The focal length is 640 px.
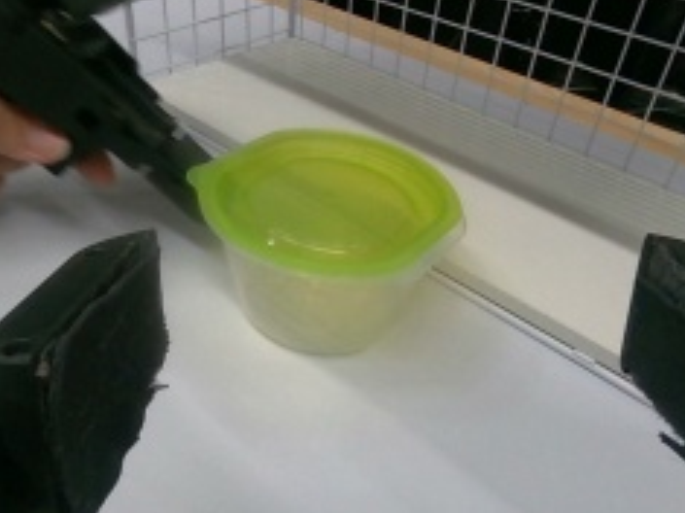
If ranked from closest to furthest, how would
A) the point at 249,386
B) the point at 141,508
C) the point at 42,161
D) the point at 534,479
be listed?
the point at 141,508, the point at 534,479, the point at 249,386, the point at 42,161

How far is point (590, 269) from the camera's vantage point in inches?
12.50

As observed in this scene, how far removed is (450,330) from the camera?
0.29 meters

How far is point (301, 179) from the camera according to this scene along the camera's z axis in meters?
0.28

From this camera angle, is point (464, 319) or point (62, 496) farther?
point (464, 319)

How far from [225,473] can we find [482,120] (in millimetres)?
300

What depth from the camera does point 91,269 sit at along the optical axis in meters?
0.08

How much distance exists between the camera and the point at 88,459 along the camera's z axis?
2.83 inches

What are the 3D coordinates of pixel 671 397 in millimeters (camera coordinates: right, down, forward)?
(44, 19, 86)

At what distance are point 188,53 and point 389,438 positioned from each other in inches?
15.34

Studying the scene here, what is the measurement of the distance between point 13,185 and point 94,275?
32.1 cm

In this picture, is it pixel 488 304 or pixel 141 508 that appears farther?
pixel 488 304

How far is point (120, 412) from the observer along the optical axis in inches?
3.16

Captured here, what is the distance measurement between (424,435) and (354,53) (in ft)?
1.15

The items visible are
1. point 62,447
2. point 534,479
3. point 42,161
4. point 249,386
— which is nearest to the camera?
point 62,447

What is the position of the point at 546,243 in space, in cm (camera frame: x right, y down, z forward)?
(10.6, -0.7, 33.1)

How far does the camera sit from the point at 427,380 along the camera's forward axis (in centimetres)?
27.1

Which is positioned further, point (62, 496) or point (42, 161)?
point (42, 161)

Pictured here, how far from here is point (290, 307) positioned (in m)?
0.25

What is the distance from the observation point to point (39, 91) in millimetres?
259

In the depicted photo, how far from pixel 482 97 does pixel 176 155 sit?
25.3cm

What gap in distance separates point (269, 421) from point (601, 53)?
1.445ft

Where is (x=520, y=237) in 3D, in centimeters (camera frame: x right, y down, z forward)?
(9.3, -1.0, 33.3)
